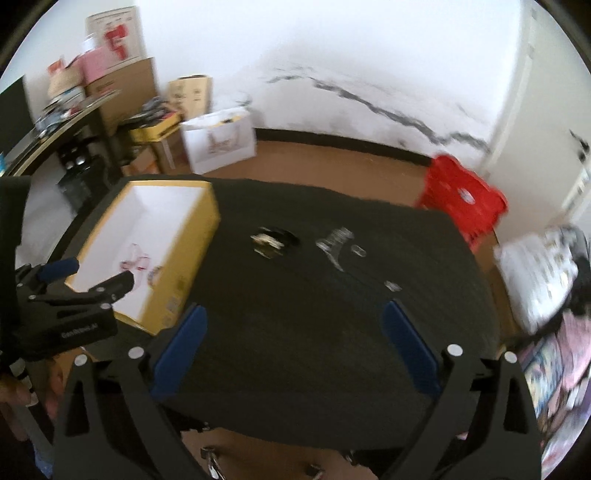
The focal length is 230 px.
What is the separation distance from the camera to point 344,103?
1339 mm

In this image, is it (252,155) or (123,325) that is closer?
(123,325)

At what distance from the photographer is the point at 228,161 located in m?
1.415

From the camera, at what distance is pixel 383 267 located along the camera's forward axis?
1.473 ft

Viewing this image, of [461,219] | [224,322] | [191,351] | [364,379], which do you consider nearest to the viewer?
[191,351]

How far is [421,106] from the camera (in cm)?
120.7

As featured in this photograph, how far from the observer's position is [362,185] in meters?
1.352

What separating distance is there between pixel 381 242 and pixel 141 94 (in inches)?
75.91

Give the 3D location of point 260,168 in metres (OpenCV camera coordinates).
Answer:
(-0.236, -0.480, 1.419)

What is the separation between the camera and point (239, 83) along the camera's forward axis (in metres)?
1.303

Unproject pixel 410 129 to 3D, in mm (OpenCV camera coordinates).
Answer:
(834, -825, 1369)

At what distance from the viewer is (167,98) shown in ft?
4.462

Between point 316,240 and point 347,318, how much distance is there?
0.593ft

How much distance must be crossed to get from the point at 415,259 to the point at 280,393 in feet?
1.287

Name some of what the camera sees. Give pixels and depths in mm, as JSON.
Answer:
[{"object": "box", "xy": [192, 258], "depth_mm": 409}]

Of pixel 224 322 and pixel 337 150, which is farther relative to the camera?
pixel 337 150

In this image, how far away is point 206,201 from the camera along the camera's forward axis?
436 millimetres

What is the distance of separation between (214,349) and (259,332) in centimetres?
8.4
